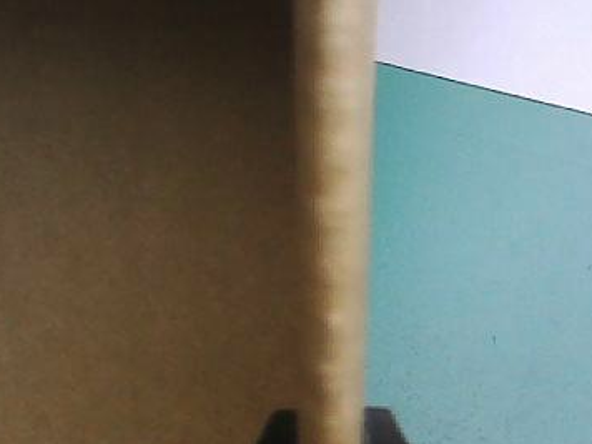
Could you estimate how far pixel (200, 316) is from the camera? 17.4 cm
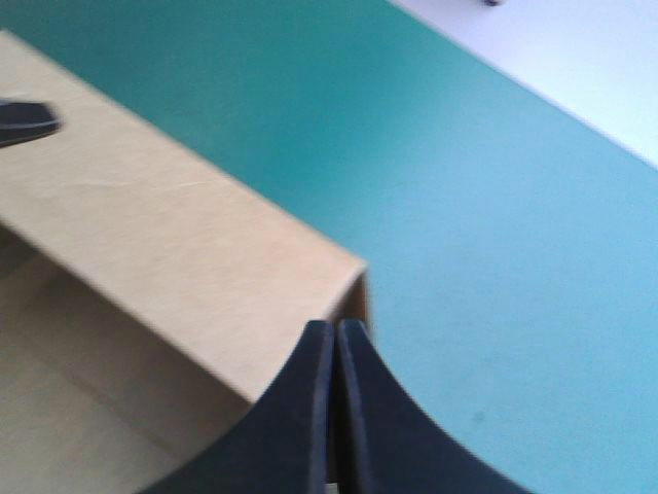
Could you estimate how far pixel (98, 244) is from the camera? 23.2 cm
